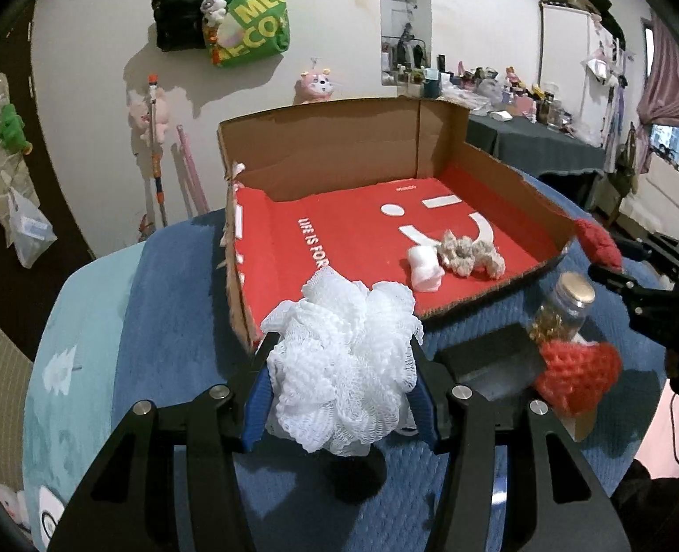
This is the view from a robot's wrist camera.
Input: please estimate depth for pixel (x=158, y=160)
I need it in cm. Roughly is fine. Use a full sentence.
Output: Measured from the camera, pixel (x=158, y=160) is 87cm away.
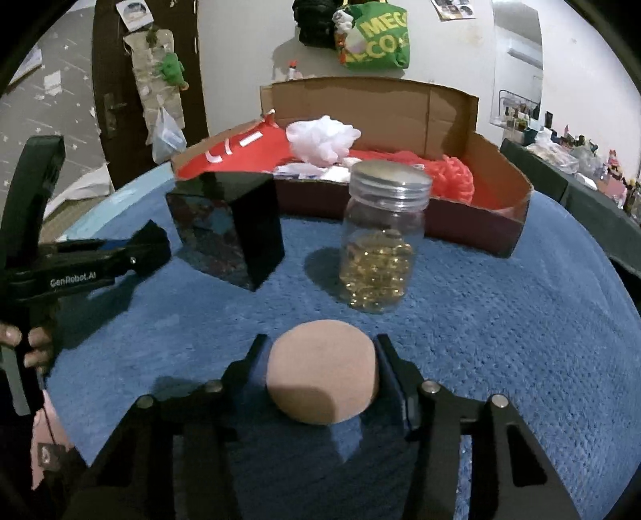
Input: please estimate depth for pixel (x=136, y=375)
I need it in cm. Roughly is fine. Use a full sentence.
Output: Measured from the camera, pixel (x=136, y=375) is 11cm away.
